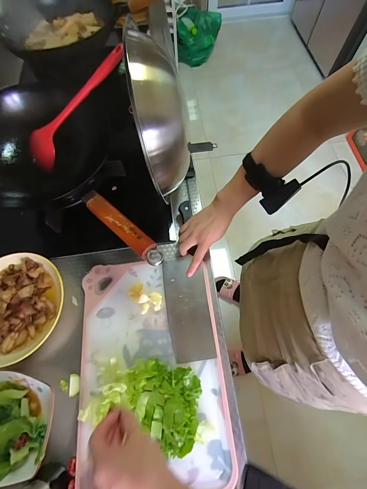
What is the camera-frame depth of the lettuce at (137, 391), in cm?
40.7
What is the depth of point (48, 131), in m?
0.517
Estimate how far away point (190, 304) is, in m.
0.497
